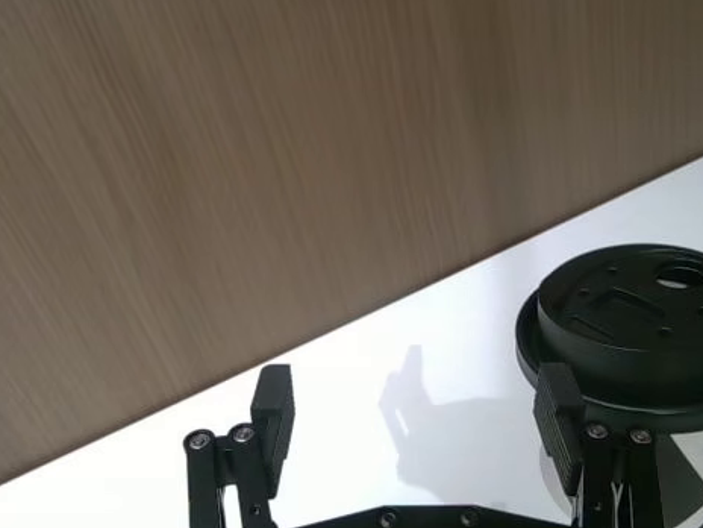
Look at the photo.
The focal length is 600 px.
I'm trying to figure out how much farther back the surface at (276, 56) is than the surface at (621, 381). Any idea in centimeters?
15.5

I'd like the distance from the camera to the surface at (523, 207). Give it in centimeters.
44.6

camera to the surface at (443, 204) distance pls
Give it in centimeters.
41.6

